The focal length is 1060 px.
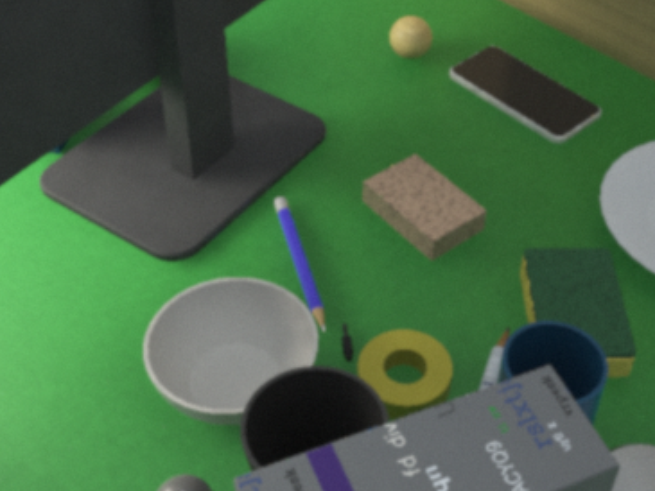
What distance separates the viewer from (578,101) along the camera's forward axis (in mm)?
1005

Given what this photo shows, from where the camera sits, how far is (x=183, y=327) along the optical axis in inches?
31.11

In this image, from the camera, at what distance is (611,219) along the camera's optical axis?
87.9 centimetres

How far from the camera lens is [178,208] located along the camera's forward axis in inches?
35.36

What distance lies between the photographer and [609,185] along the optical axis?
909 mm

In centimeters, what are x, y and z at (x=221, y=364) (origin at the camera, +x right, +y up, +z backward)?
(-7.7, -8.7, -79.2)

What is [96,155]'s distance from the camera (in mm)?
946

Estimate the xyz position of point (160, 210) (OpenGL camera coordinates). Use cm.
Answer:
(-13.9, 3.0, -89.7)

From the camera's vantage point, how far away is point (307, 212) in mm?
909

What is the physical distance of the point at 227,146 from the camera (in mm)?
943

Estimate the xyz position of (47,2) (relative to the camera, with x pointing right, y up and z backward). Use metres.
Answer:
(-0.190, 0.166, -0.726)

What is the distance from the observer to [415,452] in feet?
1.647
